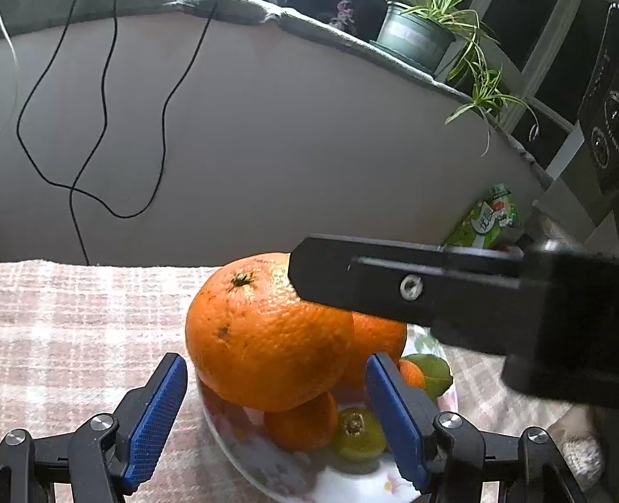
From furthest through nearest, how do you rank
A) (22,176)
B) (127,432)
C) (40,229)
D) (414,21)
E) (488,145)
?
(488,145), (414,21), (40,229), (22,176), (127,432)

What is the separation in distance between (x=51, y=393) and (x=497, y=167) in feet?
3.172

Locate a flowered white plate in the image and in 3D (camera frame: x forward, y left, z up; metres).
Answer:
(337, 493), at (0.126, -0.017, -0.119)

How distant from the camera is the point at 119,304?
17.9 cm

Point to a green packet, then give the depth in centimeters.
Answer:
[488, 217], 80.9 centimeters

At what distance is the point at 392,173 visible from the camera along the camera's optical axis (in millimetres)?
635

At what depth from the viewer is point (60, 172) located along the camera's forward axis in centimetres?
34.1

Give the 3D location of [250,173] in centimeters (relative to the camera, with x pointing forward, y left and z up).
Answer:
(51.1, 9.4, 12.9)

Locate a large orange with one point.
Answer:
[266,331]

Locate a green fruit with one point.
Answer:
(358,441)

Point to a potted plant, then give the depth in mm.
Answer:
(420, 31), 472 mm

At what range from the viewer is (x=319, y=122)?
0.489 meters

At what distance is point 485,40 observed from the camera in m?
1.223

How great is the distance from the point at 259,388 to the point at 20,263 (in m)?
0.192

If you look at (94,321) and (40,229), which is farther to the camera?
(40,229)

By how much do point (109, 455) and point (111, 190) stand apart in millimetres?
455

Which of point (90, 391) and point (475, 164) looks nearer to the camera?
point (90, 391)

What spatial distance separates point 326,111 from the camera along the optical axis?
1.572ft

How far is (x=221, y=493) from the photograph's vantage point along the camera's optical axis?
0.126 metres

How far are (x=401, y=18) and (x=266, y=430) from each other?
65.8cm

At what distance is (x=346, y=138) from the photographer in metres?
0.532

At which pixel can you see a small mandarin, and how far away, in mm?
[303, 423], 139 mm

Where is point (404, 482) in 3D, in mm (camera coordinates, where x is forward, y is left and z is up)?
(140, -57, -127)
